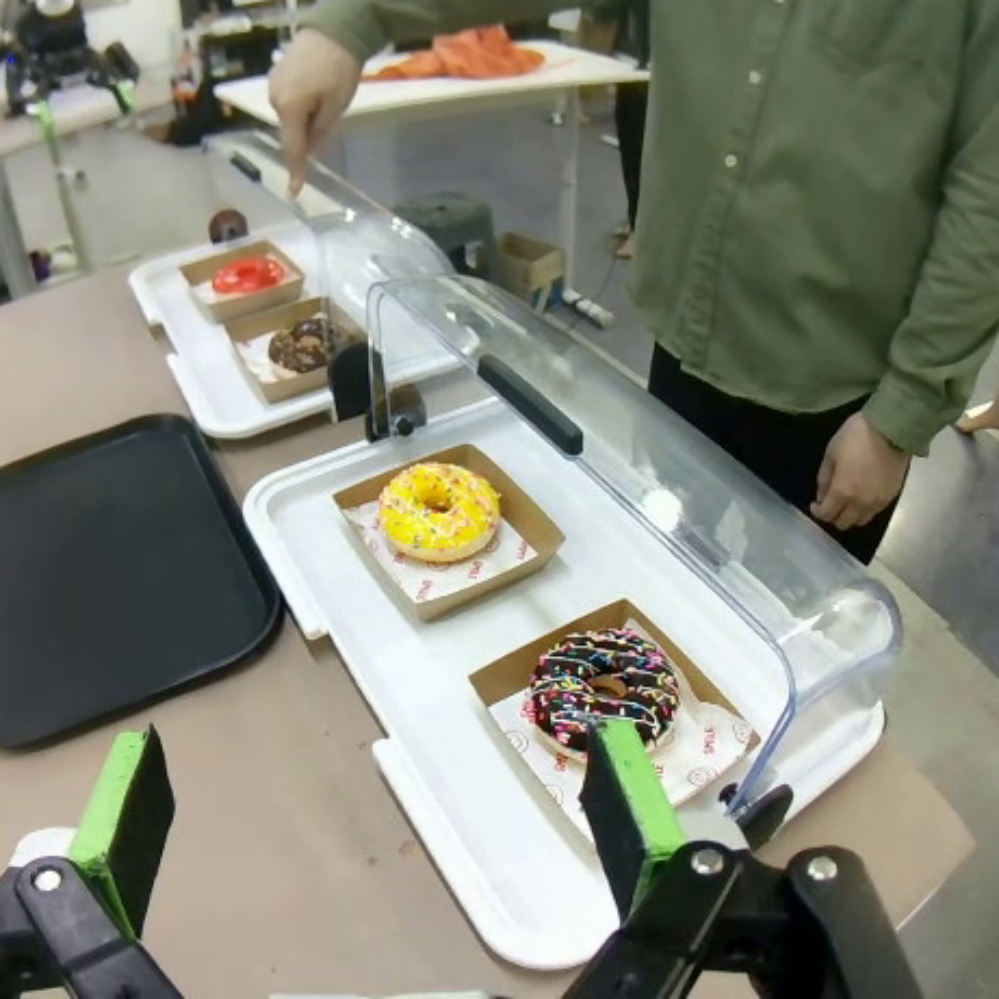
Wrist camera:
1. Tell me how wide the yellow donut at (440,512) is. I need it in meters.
I'd say 0.092 m.
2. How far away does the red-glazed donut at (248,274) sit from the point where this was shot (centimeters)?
94.6 cm from the camera.
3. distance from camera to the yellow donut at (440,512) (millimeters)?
The camera is 614 mm from the yellow donut at (440,512).
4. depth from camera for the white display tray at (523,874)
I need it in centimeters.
41.1 cm, roughly.
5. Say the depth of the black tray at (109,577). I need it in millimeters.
Looks like 612 mm.
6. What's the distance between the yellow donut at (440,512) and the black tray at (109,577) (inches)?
Close to 11.0 in.
